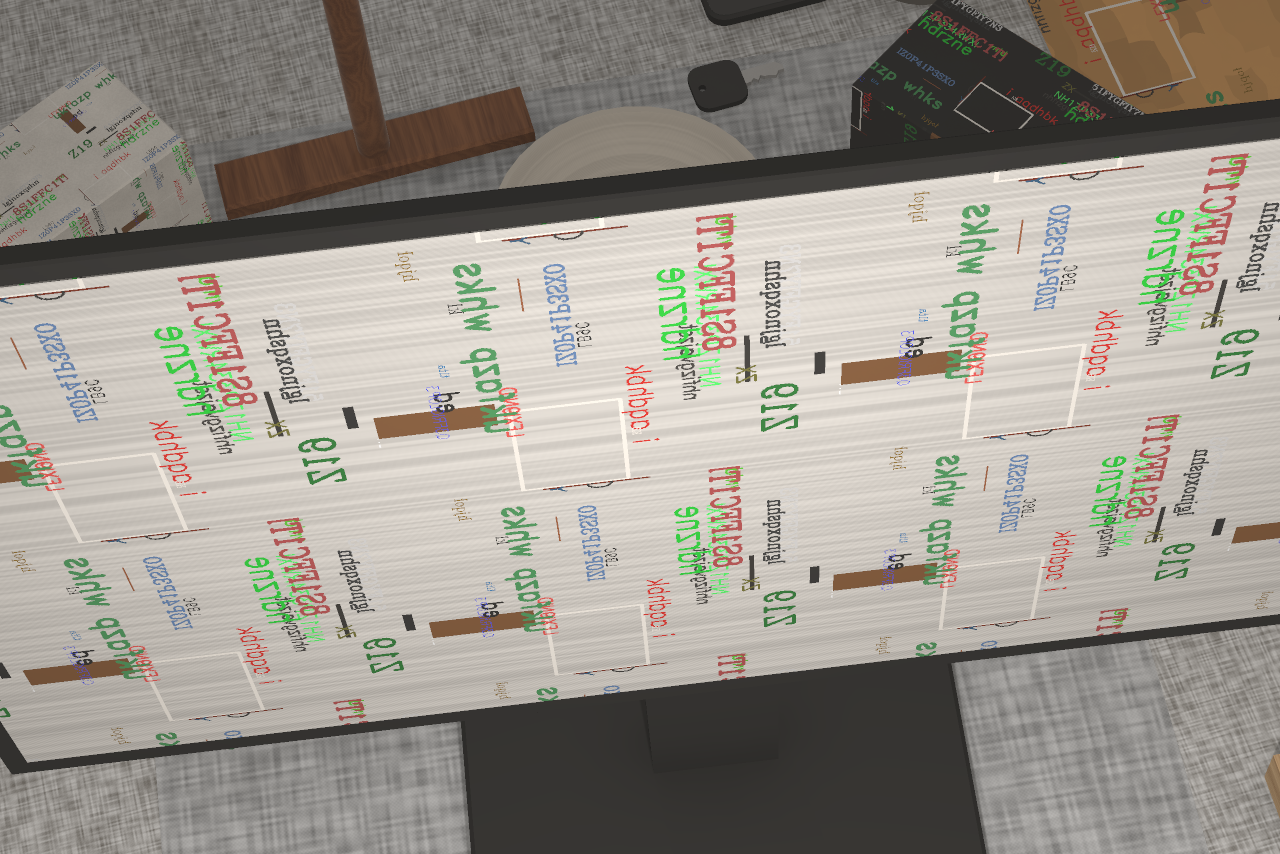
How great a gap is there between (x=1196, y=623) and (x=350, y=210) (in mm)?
446

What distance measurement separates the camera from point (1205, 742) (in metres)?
1.142

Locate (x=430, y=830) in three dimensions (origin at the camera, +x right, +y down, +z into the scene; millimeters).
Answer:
(-92, 177, 1138)

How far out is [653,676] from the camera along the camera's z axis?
1.024 m

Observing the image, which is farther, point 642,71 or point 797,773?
point 642,71

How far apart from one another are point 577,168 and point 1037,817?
0.400 meters

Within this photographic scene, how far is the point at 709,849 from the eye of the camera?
111.7cm

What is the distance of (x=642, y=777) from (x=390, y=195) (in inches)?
13.58

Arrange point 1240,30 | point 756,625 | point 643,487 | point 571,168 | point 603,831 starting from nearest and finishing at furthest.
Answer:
point 643,487 < point 756,625 < point 603,831 < point 571,168 < point 1240,30

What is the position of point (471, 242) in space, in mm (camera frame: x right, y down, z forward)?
(-49, -53, 751)

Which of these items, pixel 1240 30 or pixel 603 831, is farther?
pixel 1240 30

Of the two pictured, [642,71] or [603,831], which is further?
[642,71]

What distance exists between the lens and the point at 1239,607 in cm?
102.7

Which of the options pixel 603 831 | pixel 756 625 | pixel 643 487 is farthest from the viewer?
pixel 603 831

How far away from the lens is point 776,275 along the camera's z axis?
78.4cm

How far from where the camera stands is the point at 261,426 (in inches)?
32.58

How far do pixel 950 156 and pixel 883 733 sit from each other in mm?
451

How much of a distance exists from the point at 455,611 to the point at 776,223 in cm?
25.7

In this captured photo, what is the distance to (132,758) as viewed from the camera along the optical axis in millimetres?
1039

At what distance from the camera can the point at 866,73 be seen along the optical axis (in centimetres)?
106.5

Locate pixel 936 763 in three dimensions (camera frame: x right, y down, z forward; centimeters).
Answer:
(12.9, 14.7, 113.2)

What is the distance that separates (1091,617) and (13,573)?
41.4cm

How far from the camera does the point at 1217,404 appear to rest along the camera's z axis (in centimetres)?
88.3
